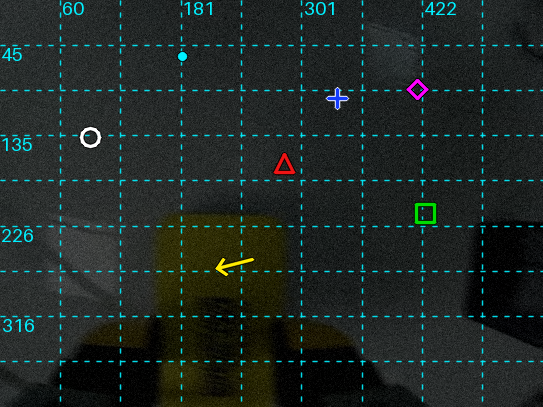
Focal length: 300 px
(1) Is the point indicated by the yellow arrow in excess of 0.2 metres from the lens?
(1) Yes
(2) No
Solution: 2
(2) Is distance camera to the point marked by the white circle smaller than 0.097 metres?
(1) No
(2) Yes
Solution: 1
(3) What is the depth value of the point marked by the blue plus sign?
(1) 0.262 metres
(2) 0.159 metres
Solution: 2
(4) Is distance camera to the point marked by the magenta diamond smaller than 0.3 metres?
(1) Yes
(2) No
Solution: 1
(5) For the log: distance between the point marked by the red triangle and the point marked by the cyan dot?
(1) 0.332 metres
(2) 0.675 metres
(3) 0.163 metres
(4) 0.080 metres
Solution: 4
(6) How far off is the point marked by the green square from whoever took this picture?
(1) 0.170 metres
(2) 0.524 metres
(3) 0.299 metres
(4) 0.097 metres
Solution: 1
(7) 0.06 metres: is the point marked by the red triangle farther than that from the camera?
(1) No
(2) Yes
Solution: 2
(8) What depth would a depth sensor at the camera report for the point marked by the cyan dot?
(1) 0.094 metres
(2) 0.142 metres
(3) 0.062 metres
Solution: 2
